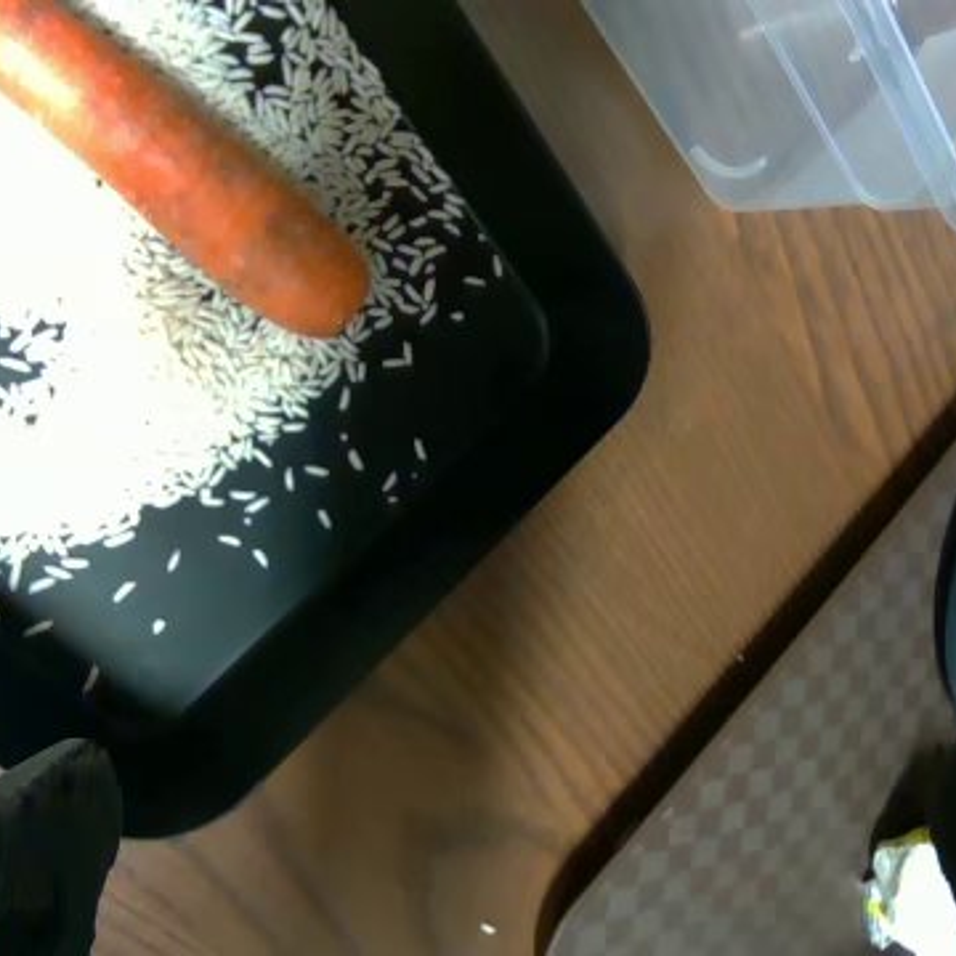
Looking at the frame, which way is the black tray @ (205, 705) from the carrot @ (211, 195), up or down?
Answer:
down
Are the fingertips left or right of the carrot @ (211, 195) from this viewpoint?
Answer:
right
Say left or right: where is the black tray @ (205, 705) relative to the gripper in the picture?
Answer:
left
